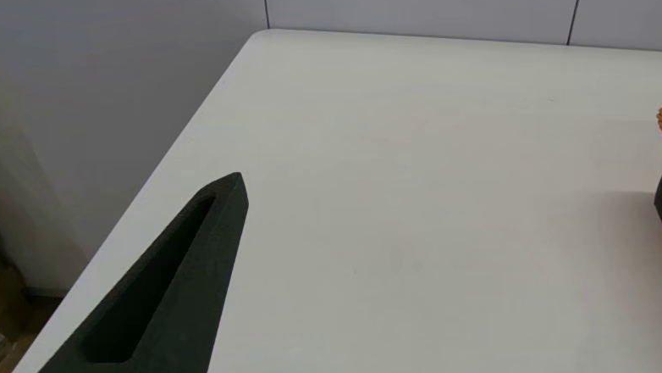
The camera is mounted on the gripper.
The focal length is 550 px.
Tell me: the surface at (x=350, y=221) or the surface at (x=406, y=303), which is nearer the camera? In this photo, of the surface at (x=350, y=221) and the surface at (x=406, y=303), the one closer to the camera is the surface at (x=406, y=303).
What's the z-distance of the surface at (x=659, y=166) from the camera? The camera depth at the surface at (x=659, y=166) is 0.477m.
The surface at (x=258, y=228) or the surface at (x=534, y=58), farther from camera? Seen from the camera, of the surface at (x=258, y=228) and the surface at (x=534, y=58) the further one is the surface at (x=534, y=58).
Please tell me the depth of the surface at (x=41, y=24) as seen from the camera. The surface at (x=41, y=24) is at a depth of 0.849m.
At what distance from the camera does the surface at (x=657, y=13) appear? The distance from the camera to the surface at (x=657, y=13) is 0.658m.
